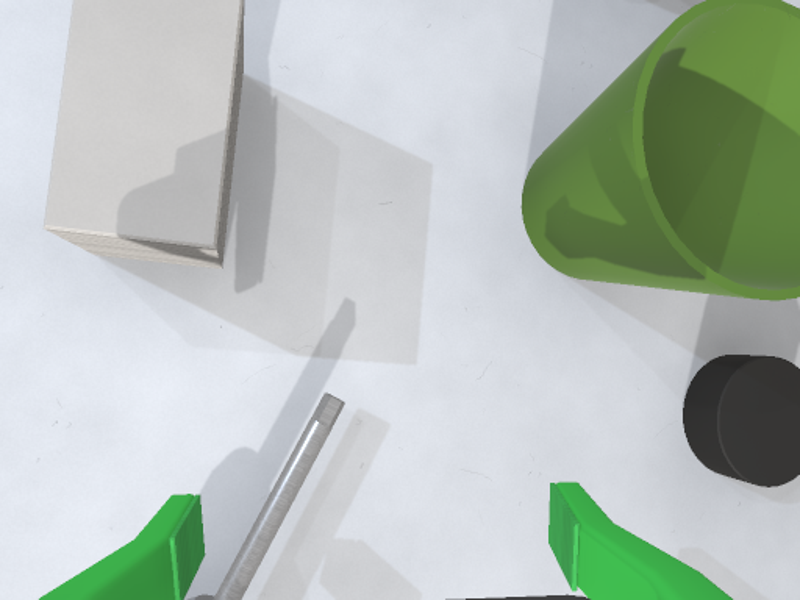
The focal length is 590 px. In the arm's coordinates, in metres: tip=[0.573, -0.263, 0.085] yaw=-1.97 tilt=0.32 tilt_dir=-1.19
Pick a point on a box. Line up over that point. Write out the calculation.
Box: pixel (147, 128)
Where the gripper would land: (346, 475)
Offset right in the image ≈ -0.061 m
Offset up in the image ≈ 0.108 m
Image right, in the arm's axes = (cos(yaw), sin(yaw)) = (cos(-1.97), sin(-1.97)) = (-0.389, -0.921)
Image up, in the arm's axes = (-sin(yaw), cos(yaw)) = (0.921, -0.389)
Move = offset right × image right + offset up × image up = -0.061 × (-0.389, -0.921) + 0.108 × (0.921, -0.389) = (0.123, 0.014) m
New position = tip + move = (0.573, -0.263) + (0.123, 0.014) = (0.696, -0.249) m
Distance to move = √(0.123² + 0.014²) = 0.124 m
Lined up before moving (within 0.02 m)? 0.124 ≥ 0.02, so no
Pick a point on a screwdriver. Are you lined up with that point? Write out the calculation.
Screwdriver: pixel (278, 500)
Where the gripper would land: (346, 475)
Offset right in the image ≈ -0.025 m
Offset up in the image ≈ -0.002 m
Image right, in the arm's axes = (cos(yaw), sin(yaw)) = (cos(-1.97), sin(-1.97)) = (-0.389, -0.921)
Image up, in the arm's axes = (-sin(yaw), cos(yaw)) = (0.921, -0.389)
Move = offset right × image right + offset up × image up = -0.025 × (-0.389, -0.921) + (-0.002) × (0.921, -0.389) = (0.008, 0.024) m
New position = tip + move = (0.573, -0.263) + (0.008, 0.024) = (0.581, -0.239) m
Distance to move = √(0.008² + 0.024²) = 0.025 m
Lined up (within 0.02 m)? 0.025 ≥ 0.02, so no
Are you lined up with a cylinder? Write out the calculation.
Cylinder: pixel (746, 417)
Where the gripper would land: (346, 475)
Offset right in the image ≈ 0.164 m
Offset up in the image ≈ 0.014 m
Image right, in the arm's axes = (cos(yaw), sin(yaw)) = (cos(-1.97), sin(-1.97)) = (-0.389, -0.921)
Image up, in the arm's axes = (-sin(yaw), cos(yaw)) = (0.921, -0.389)
Move = offset right × image right + offset up × image up = 0.164 × (-0.389, -0.921) + 0.014 × (0.921, -0.389) = (-0.051, -0.156) m
New position = tip + move = (0.573, -0.263) + (-0.051, -0.156) = (0.522, -0.419) m
Distance to move = √((-0.051)² + (-0.156)²) = 0.164 m
Lined up (within 0.02 m)? 0.164 ≥ 0.02, so no
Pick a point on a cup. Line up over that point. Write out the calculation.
Cup: pixel (694, 163)
Where the gripper would land: (346, 475)
Offset right in the image ≈ 0.135 m
Offset up in the image ≈ 0.117 m
Image right, in the arm's axes = (cos(yaw), sin(yaw)) = (cos(-1.97), sin(-1.97)) = (-0.389, -0.921)
Image up, in the arm's axes = (-sin(yaw), cos(yaw)) = (0.921, -0.389)
Move = offset right × image right + offset up × image up = 0.135 × (-0.389, -0.921) + 0.117 × (0.921, -0.389) = (0.055, -0.170) m
New position = tip + move = (0.573, -0.263) + (0.055, -0.170) = (0.628, -0.433) m
Distance to move = √(0.055² + (-0.170)²) = 0.179 m
Lined up before moving (within 0.02 m)? 0.179 ≥ 0.02, so no
